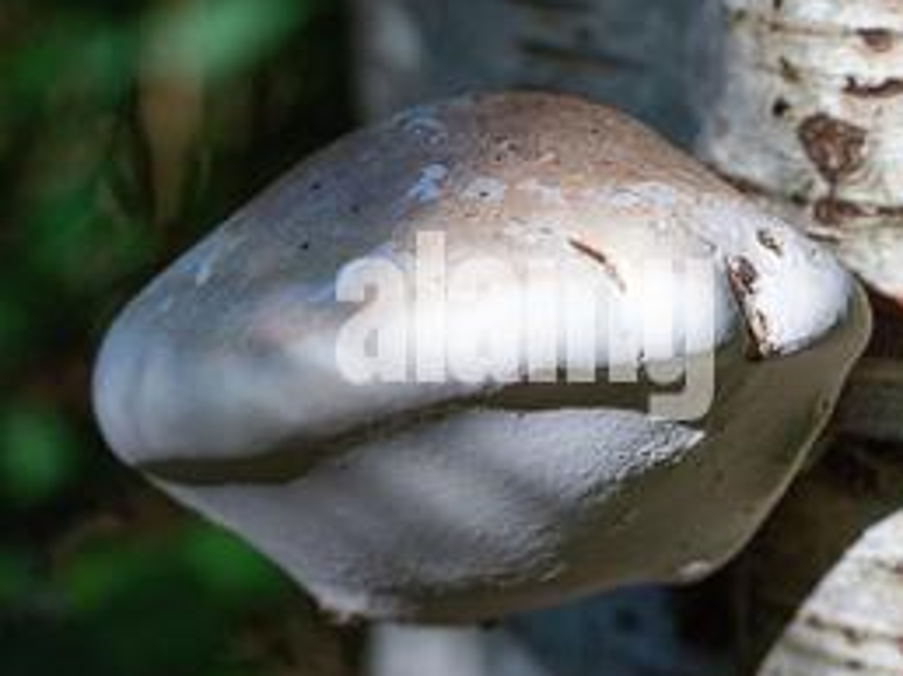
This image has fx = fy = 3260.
**What length does the fungus cap have?
[a] 11.4 inches
[b] 1.3 inches
[c] 2.7 inches
[d] 5.5 inches**
d

